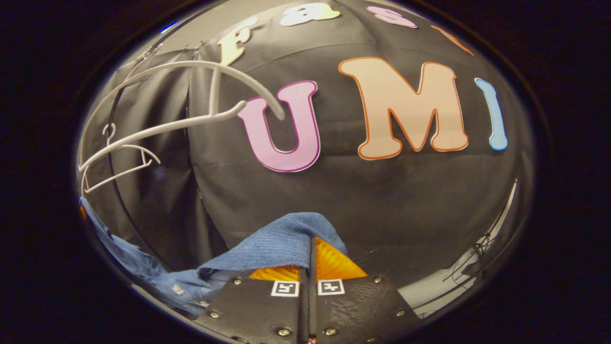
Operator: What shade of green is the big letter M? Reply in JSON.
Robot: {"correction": "The letter M is not green; it is tan with an orange-brown edge."}
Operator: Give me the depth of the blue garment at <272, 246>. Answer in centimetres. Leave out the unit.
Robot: 10.2
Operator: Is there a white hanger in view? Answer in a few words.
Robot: Yes, on the left.
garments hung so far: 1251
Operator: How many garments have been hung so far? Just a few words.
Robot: 1251 garments
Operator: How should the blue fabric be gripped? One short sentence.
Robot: Pinch a fold of it gently and lift slowly so it doesn't snag.
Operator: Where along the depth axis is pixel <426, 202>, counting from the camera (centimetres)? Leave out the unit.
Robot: 34.1
